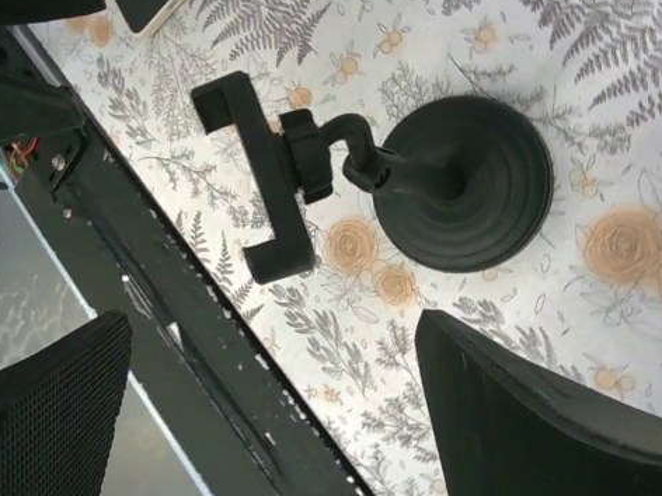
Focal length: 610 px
(1) How far away does point (x=342, y=489) sit from the point where this was shot? In centimeters, please. Digits only.
Solution: 44.5
(2) Estimate the true distance between point (x=389, y=46) and point (x=342, y=489). In centimeters, please. Digits only.
Solution: 31.7
(3) So which is further, point (x=52, y=297) or point (x=476, y=422)?
Solution: point (x=52, y=297)
(4) Is it the case that point (x=389, y=46) is closer to the camera than point (x=321, y=181)?
Solution: nope
(5) Measure the straight-line distance from point (x=476, y=422) to point (x=161, y=387). In centimeters, please. Digits only.
Solution: 45.6
(6) Where along the depth axis is point (x=161, y=387), counting from the camera? In centimeters, please. Digits only.
Solution: 51.9
(7) From this vantage point, how far off is point (x=39, y=122)? In centimeters, please. Digits only.
Solution: 17.9
